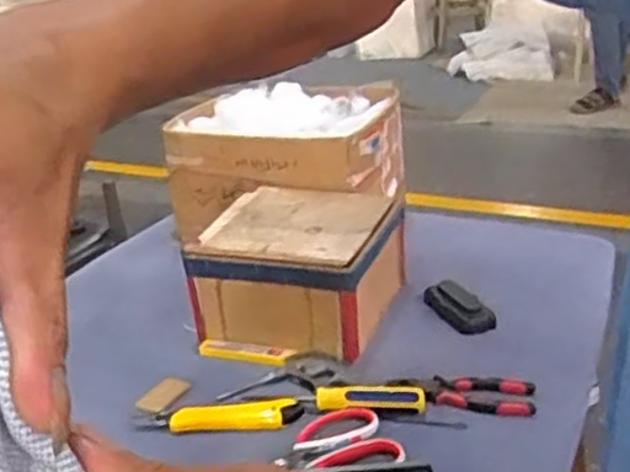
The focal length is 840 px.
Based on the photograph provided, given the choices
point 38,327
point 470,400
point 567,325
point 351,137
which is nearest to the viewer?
point 38,327

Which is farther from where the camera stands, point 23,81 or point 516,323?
point 516,323

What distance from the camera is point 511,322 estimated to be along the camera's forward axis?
1.048 m

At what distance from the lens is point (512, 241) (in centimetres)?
127.7

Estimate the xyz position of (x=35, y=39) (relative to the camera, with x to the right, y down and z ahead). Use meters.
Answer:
(-0.088, -0.062, 0.266)

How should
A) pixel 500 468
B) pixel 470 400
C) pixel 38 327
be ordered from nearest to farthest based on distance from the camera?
pixel 38 327
pixel 500 468
pixel 470 400

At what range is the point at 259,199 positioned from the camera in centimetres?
113.4

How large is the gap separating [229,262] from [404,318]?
245 mm

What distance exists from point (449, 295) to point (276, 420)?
330 millimetres

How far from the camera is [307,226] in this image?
3.419ft

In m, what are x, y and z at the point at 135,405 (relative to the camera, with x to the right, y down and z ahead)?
(-0.197, 0.186, 0.912)

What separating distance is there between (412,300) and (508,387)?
22.6 cm

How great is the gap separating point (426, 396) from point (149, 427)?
29.8cm

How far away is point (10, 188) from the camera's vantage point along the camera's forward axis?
0.231 meters

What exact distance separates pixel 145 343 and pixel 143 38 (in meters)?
0.836

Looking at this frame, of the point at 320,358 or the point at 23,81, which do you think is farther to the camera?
the point at 320,358

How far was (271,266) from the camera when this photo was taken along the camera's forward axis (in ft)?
3.205

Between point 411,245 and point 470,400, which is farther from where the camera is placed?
point 411,245

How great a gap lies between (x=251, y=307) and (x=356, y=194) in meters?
0.232

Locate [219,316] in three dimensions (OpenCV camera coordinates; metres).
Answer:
(-0.116, 0.098, 1.013)

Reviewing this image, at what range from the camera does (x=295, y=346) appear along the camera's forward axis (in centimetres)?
99.7

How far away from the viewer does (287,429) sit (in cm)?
86.2

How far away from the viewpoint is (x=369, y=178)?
116.9cm
